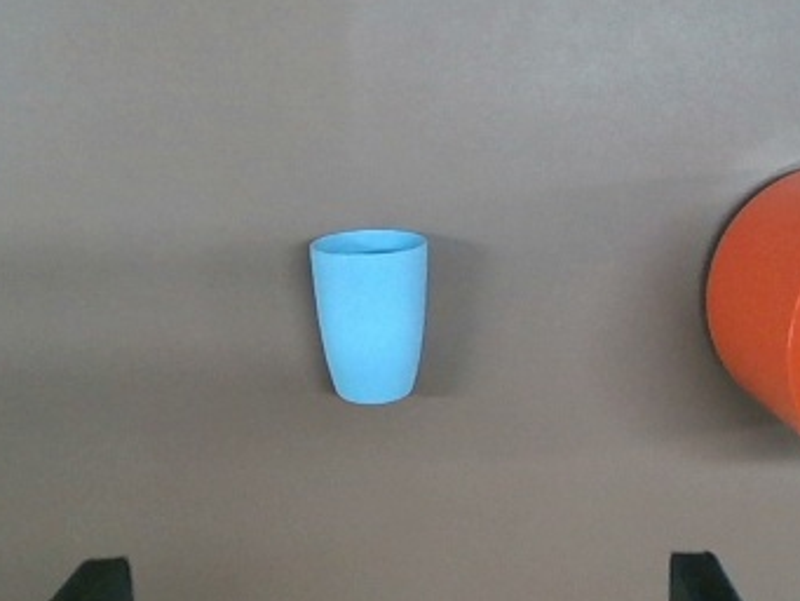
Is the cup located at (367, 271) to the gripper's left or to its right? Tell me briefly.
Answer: Left, I think.
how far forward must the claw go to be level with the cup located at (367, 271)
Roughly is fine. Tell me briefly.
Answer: Close to 42 centimetres.
